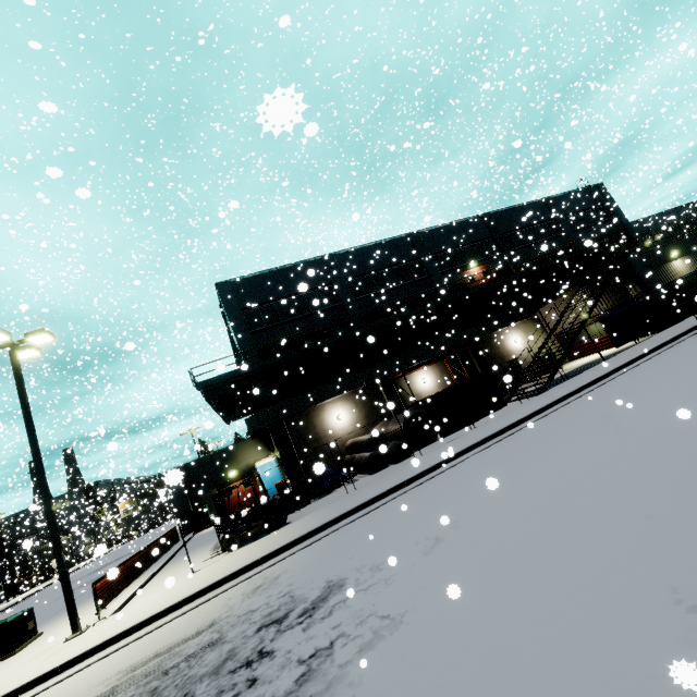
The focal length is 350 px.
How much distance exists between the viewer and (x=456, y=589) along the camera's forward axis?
10.7 feet

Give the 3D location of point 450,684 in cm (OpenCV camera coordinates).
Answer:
(98, 322, 334)

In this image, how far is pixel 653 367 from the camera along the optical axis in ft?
43.5

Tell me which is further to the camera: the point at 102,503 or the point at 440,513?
the point at 102,503

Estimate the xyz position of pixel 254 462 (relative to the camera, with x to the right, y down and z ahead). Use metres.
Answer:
(-7.75, 9.37, 28.69)

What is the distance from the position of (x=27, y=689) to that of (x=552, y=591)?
39.1 feet

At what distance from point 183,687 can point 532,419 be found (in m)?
12.6

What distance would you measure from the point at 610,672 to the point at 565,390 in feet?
47.5

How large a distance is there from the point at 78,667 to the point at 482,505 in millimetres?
10204

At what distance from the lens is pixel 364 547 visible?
7984 mm

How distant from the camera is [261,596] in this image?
25.6 ft

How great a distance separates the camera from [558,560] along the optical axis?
445 centimetres

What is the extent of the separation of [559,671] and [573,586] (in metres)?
1.15

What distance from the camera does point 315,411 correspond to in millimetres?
23109

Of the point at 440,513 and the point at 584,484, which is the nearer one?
the point at 584,484

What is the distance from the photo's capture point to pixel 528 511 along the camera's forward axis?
20.2ft

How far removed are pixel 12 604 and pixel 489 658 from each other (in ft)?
170

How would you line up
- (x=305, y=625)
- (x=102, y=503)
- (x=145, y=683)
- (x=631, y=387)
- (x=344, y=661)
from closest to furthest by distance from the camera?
(x=344, y=661), (x=305, y=625), (x=145, y=683), (x=631, y=387), (x=102, y=503)

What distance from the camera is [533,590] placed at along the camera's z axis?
4102mm

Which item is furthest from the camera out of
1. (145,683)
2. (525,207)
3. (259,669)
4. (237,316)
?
(525,207)

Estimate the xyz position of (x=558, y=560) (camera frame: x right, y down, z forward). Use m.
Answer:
(2.68, 2.71, 4.45)

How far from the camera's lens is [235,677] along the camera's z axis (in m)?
5.06

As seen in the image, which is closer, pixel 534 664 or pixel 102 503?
pixel 534 664
